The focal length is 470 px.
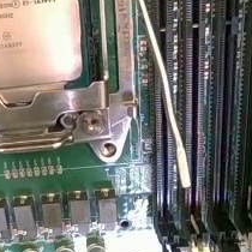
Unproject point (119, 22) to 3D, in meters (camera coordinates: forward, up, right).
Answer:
(0.158, 0.033, -0.003)

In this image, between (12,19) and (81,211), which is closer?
(12,19)

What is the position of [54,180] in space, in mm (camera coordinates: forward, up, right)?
(175, -20, -27)

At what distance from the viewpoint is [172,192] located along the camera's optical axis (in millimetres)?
181

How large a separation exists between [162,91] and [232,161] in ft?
0.124

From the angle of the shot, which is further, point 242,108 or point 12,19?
point 242,108

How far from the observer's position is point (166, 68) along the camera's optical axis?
162 millimetres

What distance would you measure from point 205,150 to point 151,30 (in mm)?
49

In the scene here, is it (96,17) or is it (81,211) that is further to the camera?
(81,211)

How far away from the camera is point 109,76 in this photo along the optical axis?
0.163 m

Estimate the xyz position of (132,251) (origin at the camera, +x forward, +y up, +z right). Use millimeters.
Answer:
(190, -51, 3)

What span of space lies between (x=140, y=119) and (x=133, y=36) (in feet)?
0.095

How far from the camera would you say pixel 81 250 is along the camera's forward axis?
186 millimetres

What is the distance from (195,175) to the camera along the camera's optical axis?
0.179 m

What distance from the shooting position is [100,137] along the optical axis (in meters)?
0.167

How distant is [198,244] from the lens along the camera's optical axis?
0.175 metres

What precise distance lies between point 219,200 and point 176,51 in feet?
0.192

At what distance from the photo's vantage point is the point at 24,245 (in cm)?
18.3

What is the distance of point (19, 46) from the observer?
0.493ft

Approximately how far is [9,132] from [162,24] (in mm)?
62
